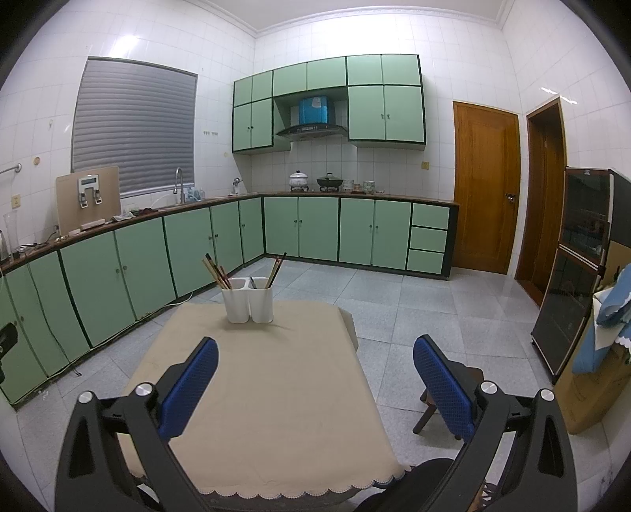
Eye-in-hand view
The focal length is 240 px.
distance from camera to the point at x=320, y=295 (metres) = 2.02
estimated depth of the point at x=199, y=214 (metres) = 1.88
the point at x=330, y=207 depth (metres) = 2.47
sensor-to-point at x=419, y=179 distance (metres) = 2.50
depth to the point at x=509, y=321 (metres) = 1.46
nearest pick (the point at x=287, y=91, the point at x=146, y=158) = point at x=146, y=158
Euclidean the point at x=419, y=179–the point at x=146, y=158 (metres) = 2.90
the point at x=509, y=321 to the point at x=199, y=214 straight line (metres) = 2.74
